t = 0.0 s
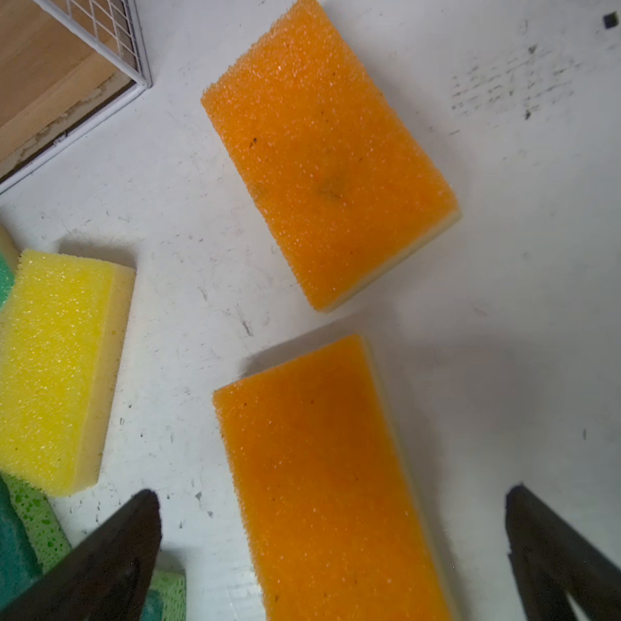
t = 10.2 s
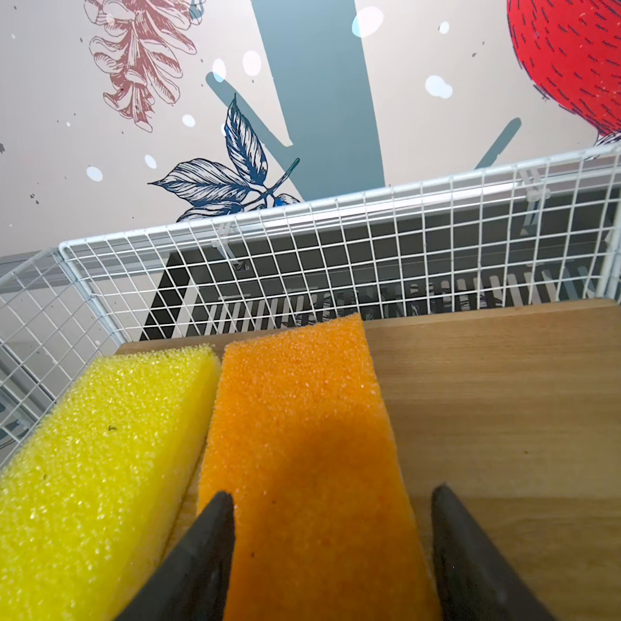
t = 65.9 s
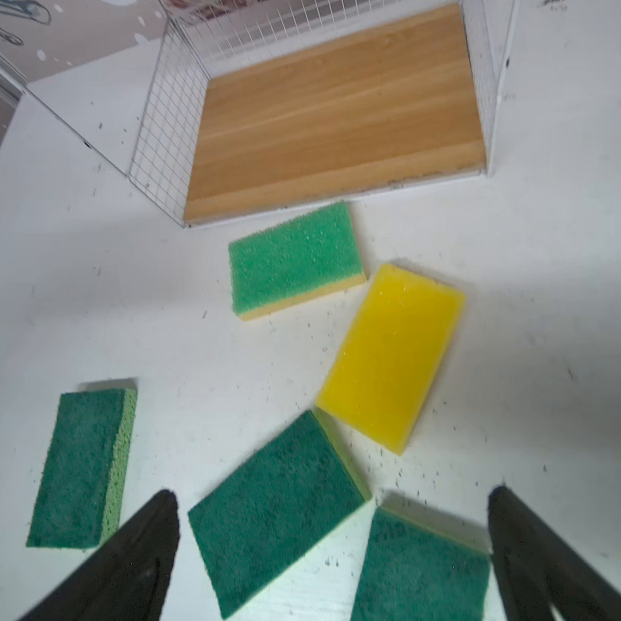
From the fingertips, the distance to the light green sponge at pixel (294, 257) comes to two hundred twenty-six millimetres.
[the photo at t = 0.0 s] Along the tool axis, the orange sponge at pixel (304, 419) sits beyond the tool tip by forty-four millimetres.
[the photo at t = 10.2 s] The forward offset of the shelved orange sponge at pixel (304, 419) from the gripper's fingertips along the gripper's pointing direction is thirty-three millimetres.
